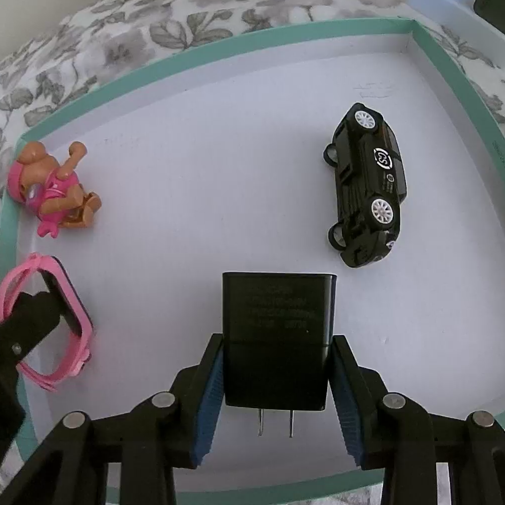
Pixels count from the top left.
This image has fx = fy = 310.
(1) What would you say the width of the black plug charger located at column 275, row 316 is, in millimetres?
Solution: About 36 mm.
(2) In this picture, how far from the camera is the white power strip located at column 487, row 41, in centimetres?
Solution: About 15.5 cm.
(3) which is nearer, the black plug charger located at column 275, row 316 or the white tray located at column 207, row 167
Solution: The black plug charger.
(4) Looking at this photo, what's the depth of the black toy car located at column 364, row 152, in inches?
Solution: About 4.6 in.
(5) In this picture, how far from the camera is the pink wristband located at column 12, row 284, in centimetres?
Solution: About 10.6 cm.
